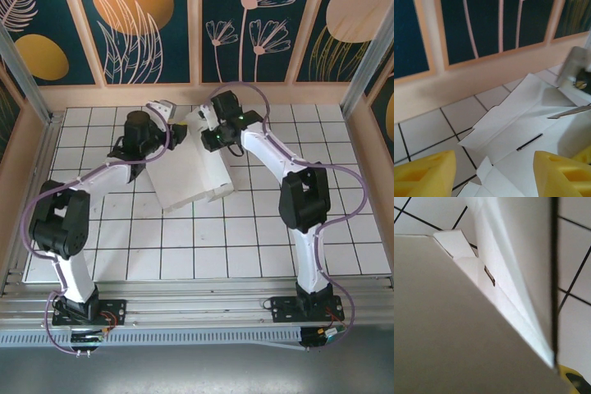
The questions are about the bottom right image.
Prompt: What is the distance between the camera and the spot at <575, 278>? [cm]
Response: The camera is 22.5 centimeters from the spot at <575, 278>.

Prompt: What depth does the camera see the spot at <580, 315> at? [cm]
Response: I'd say 21.7 centimeters.

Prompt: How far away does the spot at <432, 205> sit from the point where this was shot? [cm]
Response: Roughly 27.1 centimeters from the viewpoint.

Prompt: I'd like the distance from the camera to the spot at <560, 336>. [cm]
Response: Depth: 21.5 centimeters.

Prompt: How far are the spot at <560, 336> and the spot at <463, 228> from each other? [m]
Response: About 0.215 meters, straight-line.

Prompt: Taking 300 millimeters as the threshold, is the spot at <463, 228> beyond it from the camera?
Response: no

